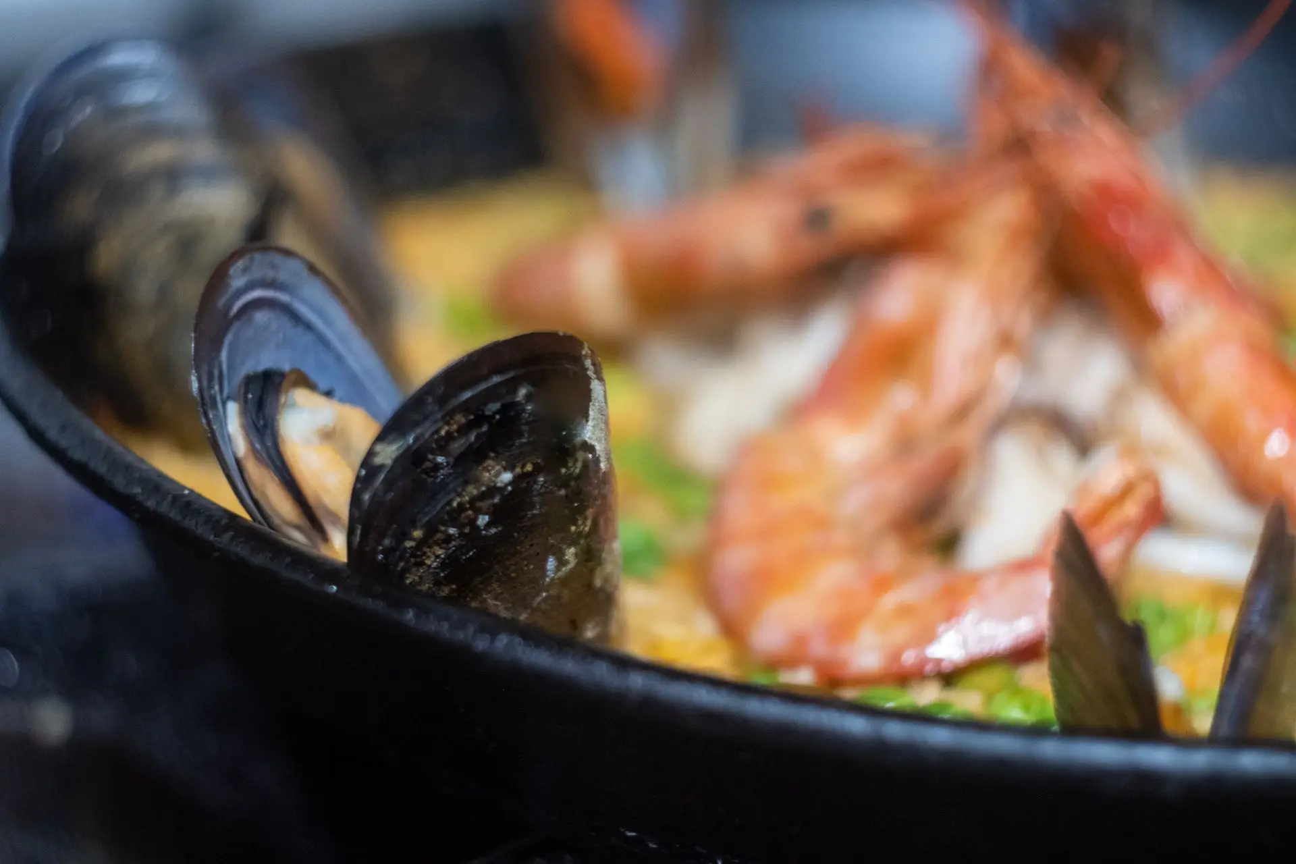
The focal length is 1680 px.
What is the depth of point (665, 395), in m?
0.366
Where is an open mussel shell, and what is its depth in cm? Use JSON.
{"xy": [498, 489], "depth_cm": 21.0}
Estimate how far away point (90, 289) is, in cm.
28.1
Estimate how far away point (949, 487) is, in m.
0.300
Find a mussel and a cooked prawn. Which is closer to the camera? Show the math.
Mussel: pixel (419, 455), depth ≈ 20.5 cm
Cooked prawn: pixel (896, 466), depth ≈ 29.7 cm
Comparison: 20.5 < 29.7
Closer: mussel
